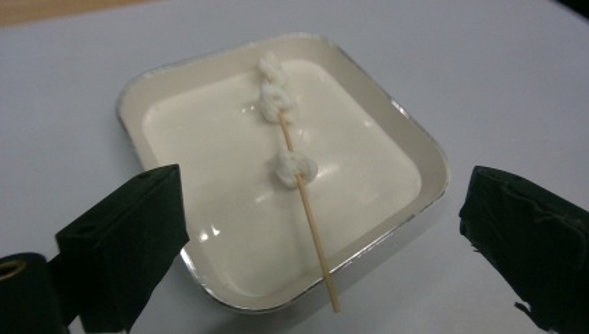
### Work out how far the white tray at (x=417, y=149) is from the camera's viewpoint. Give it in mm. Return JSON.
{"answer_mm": 186}

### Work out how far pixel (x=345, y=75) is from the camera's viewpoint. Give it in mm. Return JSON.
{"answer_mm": 215}

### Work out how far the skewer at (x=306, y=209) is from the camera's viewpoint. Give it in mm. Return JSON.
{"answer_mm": 158}

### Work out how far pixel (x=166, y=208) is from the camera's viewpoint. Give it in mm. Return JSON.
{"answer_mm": 81}

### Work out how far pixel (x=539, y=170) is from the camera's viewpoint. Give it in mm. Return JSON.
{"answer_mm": 205}

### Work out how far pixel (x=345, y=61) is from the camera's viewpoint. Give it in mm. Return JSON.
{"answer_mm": 214}

